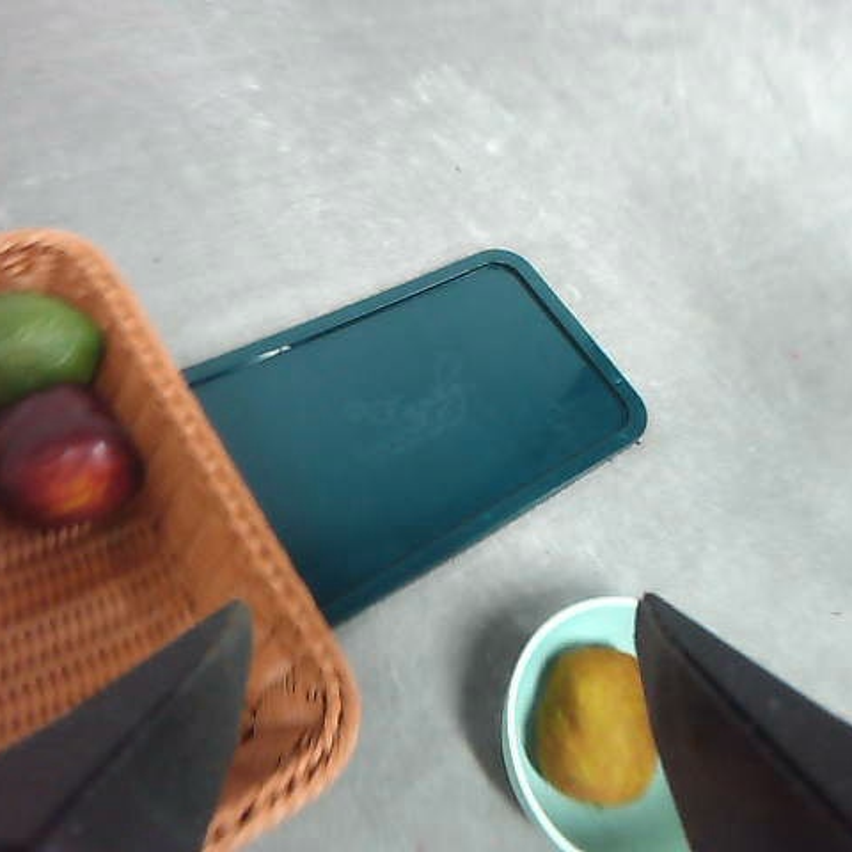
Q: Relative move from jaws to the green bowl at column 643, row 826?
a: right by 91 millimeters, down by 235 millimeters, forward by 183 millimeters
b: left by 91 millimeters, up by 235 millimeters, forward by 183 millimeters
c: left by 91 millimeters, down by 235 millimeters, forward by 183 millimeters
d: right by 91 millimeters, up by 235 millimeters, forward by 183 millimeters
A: a: right by 91 millimeters, down by 235 millimeters, forward by 183 millimeters
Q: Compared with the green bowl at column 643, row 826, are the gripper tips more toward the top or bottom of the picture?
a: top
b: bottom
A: a: top
